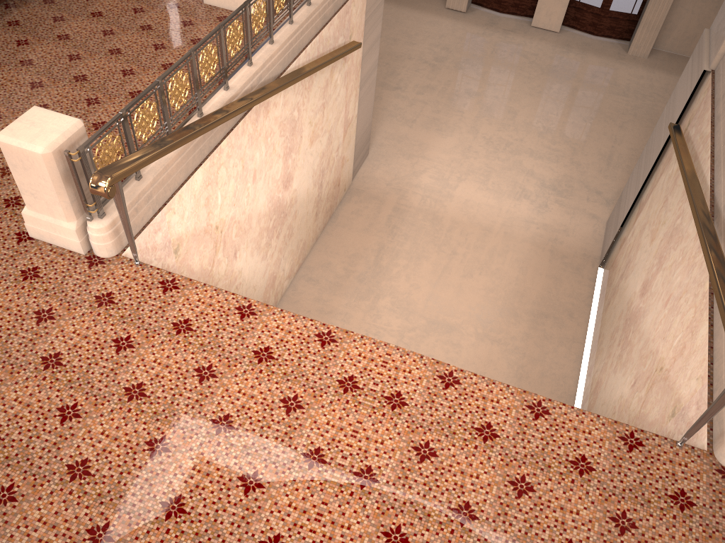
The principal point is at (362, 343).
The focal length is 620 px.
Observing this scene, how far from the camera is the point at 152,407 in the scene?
11.8 feet

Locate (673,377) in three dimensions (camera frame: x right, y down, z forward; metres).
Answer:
(2.34, 0.26, 4.69)

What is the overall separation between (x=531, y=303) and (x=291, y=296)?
323 cm

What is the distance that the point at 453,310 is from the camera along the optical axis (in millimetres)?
8261

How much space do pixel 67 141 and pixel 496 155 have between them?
26.4 feet

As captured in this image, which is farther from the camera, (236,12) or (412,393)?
(236,12)

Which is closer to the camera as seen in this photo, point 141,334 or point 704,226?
point 141,334

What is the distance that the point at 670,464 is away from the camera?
3645 millimetres

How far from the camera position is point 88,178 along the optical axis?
12.8 ft

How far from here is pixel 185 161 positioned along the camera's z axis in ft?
15.7

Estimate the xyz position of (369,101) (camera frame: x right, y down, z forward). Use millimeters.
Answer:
(99, -3570, 9207)

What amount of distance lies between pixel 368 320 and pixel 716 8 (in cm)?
1043

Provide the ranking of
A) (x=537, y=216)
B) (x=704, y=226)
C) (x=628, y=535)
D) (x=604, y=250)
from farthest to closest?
(x=537, y=216), (x=604, y=250), (x=704, y=226), (x=628, y=535)

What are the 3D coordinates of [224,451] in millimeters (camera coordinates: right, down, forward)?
(-766, 604, 3469)

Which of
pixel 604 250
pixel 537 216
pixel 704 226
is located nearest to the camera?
pixel 704 226

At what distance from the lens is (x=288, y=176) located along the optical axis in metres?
6.95

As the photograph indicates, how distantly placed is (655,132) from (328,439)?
22.8 ft

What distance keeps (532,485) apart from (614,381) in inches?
129

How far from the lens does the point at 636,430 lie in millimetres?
3771

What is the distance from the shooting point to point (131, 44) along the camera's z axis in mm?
6039

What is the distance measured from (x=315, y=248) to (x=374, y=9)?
3172 mm

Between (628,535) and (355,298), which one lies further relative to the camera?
(355,298)

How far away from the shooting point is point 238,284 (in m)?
6.56
